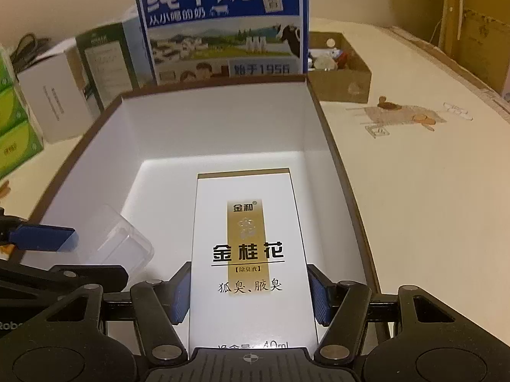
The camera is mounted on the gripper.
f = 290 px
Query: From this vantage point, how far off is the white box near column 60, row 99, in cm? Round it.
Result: 44 cm
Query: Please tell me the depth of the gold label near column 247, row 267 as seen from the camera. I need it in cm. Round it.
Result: 12 cm
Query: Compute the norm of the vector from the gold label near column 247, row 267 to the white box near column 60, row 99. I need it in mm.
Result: 535 mm
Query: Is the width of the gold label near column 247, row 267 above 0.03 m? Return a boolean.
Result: false
